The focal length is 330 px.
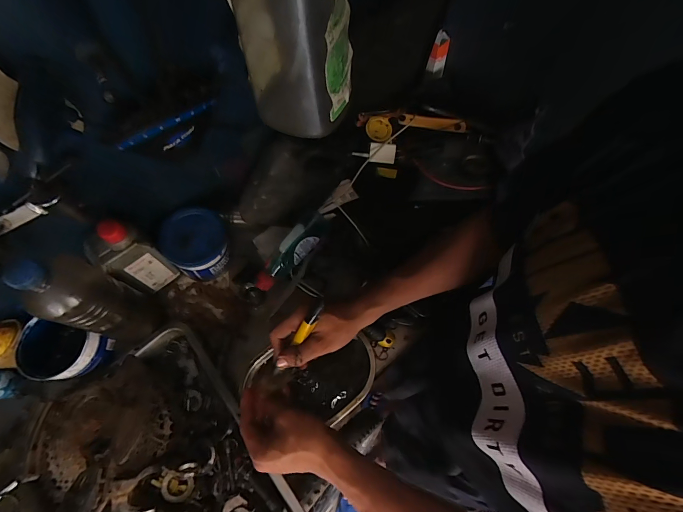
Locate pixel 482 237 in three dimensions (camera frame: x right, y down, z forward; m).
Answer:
(0.182, -0.024, 0.427)

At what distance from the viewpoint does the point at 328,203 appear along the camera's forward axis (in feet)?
2.078

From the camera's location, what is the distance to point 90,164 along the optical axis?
0.446m

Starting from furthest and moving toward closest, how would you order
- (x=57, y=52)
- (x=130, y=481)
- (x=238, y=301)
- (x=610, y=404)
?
(x=238, y=301)
(x=130, y=481)
(x=57, y=52)
(x=610, y=404)

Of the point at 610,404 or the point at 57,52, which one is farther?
the point at 57,52

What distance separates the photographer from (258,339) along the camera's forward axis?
578mm

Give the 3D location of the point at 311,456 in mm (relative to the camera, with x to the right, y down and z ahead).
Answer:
(-34, 228, 377)

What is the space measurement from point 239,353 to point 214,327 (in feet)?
0.221

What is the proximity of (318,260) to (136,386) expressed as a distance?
35.0 cm

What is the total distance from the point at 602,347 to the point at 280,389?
0.381m

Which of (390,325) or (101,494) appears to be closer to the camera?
(101,494)

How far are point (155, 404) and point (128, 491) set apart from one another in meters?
0.108

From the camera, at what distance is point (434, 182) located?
0.616m

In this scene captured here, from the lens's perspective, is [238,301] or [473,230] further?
[238,301]

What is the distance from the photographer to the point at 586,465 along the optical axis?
209 millimetres

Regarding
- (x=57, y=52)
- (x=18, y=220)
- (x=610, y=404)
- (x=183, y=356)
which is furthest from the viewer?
(x=183, y=356)

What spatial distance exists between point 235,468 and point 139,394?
0.180 m

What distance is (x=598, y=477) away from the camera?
0.657 feet

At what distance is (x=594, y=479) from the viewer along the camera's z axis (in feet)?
0.665

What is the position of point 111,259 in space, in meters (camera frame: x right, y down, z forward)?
(-0.328, 0.005, 0.473)

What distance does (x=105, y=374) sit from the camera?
1.694 ft

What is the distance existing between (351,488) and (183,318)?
0.397 metres

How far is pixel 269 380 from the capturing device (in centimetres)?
45.9
